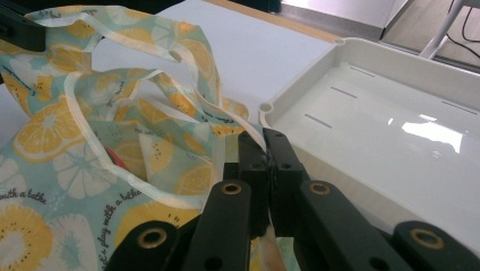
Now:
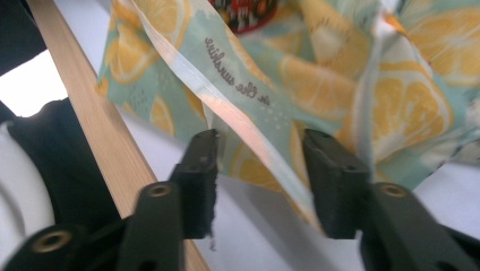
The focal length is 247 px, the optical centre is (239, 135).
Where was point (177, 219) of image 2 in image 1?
on the gripper
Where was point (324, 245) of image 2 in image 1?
out of view
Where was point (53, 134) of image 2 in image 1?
out of view
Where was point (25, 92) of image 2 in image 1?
out of view
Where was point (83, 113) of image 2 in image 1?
out of view
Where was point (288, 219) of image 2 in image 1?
out of view
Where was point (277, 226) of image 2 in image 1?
out of view
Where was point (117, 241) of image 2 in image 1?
on the gripper
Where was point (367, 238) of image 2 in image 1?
on the gripper
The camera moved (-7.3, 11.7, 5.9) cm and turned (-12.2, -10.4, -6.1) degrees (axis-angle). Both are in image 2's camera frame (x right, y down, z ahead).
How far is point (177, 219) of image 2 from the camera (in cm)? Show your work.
Same point in image 1: it moves with the camera, so can't triangulate
Depth ≈ 5.7 cm
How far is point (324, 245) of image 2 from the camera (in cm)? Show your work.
Same point in image 1: out of view, so can't triangulate
Depth ≈ 11.5 cm
